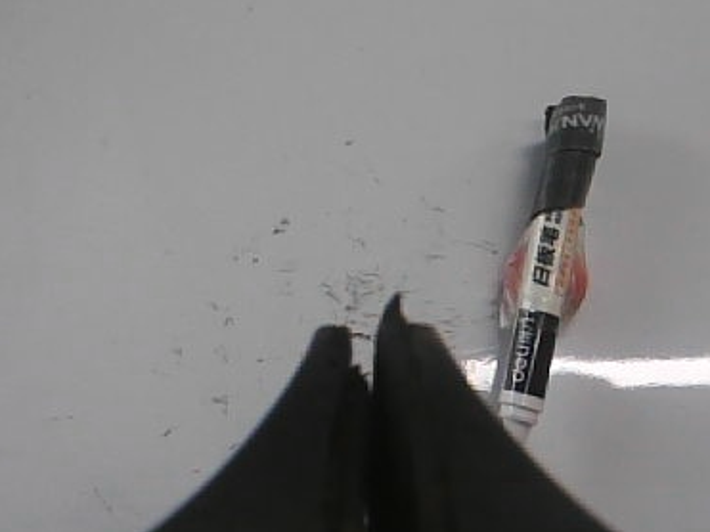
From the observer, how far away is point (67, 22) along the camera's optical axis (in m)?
0.37

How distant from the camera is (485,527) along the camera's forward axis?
71 mm

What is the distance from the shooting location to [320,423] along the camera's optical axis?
0.09 metres

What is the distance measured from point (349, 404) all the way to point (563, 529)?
0.03m

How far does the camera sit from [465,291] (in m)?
0.34

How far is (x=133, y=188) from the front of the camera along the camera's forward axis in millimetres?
359

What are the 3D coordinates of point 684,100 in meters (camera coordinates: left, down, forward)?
(-0.125, -0.063, 0.352)

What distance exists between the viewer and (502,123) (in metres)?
0.35

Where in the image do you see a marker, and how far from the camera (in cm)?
(552,272), 31.8 cm

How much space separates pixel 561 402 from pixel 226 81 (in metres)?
0.17

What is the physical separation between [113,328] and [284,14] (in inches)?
5.39

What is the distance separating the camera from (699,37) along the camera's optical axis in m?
0.36

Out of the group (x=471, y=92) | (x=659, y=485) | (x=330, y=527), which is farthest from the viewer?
(x=471, y=92)

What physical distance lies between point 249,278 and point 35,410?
0.09 meters

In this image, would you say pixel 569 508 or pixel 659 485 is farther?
pixel 659 485

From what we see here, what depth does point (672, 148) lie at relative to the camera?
0.35 m

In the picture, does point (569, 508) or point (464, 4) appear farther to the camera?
point (464, 4)

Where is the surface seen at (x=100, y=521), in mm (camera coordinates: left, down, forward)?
(87, 87, 337)
